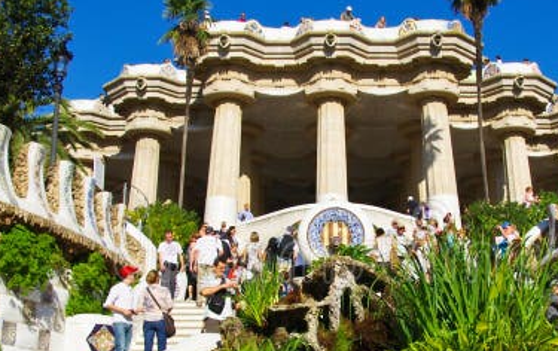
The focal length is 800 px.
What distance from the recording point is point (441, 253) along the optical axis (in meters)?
8.75

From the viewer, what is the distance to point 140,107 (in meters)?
38.3

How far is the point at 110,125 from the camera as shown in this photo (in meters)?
39.8

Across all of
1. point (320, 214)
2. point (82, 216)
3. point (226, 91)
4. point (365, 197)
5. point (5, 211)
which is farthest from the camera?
point (365, 197)

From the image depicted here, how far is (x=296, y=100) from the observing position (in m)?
36.2

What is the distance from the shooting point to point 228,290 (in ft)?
43.7

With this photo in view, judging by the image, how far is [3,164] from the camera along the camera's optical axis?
1506 centimetres

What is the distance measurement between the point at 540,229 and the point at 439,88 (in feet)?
50.7

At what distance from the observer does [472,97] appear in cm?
3777

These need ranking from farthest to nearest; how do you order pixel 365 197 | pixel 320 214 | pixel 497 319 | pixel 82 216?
pixel 365 197
pixel 320 214
pixel 82 216
pixel 497 319

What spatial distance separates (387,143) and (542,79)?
8227 millimetres

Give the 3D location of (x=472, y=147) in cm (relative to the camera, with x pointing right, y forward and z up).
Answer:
(997, 4076, 142)

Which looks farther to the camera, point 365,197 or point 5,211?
point 365,197

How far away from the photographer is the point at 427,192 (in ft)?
112

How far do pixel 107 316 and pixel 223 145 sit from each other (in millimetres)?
19822

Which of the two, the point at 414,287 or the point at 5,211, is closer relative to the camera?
the point at 414,287

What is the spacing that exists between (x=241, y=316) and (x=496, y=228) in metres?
11.5

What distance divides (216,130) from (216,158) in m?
1.43

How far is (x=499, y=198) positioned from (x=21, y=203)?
28648 mm

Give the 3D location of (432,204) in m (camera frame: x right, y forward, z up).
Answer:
(6.28, 32.36, -1.18)

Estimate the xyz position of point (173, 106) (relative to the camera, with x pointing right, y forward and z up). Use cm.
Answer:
(-489, 3827, 319)

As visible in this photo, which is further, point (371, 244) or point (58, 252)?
point (371, 244)

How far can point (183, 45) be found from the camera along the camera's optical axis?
3365 cm
